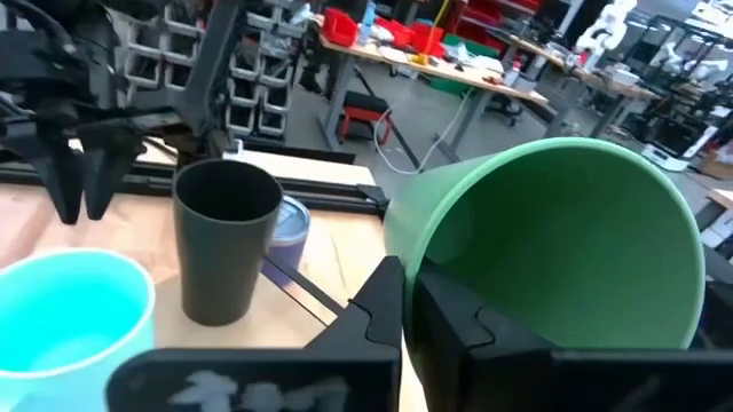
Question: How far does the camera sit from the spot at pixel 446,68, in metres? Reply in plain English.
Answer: Relative to the camera, the spot at pixel 446,68 sits at a depth of 2.490 m.

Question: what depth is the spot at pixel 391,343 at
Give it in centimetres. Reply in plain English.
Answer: In camera coordinates, the spot at pixel 391,343 has a depth of 5.8 cm.

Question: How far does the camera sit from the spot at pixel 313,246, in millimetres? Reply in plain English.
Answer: Along the camera's viewing axis, the spot at pixel 313,246 is 645 mm out.

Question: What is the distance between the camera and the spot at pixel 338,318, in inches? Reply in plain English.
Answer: The distance between the lens and the spot at pixel 338,318 is 2.6 in.

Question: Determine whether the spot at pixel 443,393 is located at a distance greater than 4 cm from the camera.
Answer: Yes

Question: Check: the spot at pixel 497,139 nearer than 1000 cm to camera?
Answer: Yes

